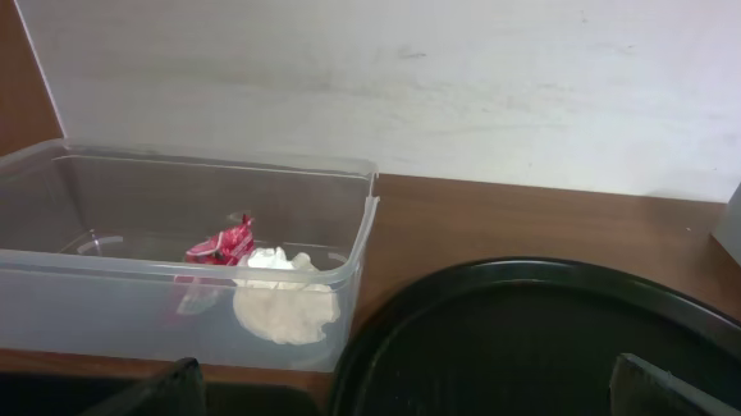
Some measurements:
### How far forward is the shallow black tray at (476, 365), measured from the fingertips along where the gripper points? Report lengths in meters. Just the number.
0.164

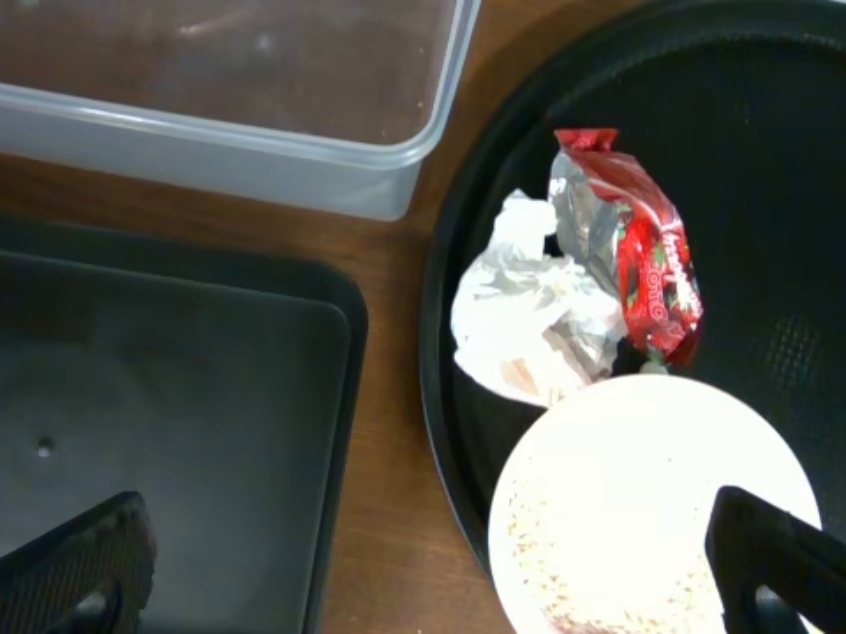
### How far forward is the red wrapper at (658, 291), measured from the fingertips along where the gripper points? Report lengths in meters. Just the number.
0.146

